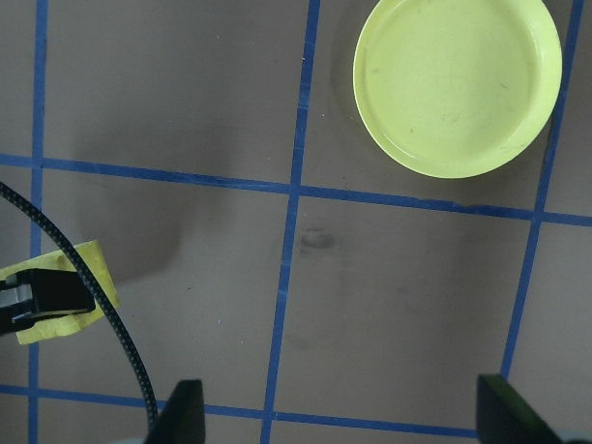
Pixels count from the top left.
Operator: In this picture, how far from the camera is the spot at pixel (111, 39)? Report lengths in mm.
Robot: 405 millimeters.
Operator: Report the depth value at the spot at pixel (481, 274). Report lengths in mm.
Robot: 439 millimeters.
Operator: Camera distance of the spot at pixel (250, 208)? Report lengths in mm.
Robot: 430 millimeters.
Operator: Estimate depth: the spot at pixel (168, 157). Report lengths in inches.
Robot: 16.6 inches.
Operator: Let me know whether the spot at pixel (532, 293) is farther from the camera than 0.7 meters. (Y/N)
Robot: N.
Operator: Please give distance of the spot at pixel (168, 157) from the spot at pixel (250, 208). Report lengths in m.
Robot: 0.090 meters.
